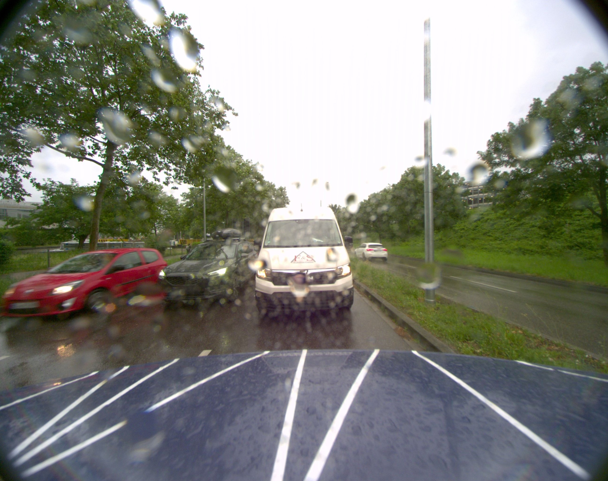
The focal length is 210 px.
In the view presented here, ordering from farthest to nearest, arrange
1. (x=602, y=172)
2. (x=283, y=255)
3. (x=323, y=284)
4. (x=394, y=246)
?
(x=394, y=246) → (x=602, y=172) → (x=283, y=255) → (x=323, y=284)

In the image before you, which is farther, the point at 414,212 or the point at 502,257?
the point at 414,212

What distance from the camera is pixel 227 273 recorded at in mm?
5376

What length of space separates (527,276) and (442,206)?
1532 centimetres

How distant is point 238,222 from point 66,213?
58.1 feet

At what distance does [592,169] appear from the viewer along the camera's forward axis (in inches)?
353

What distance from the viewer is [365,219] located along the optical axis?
128 ft

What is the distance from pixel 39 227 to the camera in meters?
21.7

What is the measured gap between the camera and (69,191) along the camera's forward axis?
23158 mm

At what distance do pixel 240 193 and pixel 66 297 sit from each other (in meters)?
20.4

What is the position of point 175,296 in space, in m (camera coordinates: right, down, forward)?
(-2.89, 1.19, 4.77)

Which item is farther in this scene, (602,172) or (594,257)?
(594,257)

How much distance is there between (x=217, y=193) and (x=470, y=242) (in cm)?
2812

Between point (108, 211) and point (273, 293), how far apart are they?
14.5 metres

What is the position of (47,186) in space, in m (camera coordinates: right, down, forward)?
(-27.03, -5.90, 22.41)

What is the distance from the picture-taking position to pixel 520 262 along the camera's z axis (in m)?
13.4

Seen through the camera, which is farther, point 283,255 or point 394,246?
point 394,246

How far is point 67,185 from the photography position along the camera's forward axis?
2178 cm

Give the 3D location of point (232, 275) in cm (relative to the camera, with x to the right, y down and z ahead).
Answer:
(-194, 86, 572)

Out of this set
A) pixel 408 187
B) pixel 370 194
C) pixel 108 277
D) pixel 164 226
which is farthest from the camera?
pixel 164 226

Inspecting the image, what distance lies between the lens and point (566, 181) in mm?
8758

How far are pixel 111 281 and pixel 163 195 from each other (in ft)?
152

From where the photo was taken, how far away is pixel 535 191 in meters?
9.30
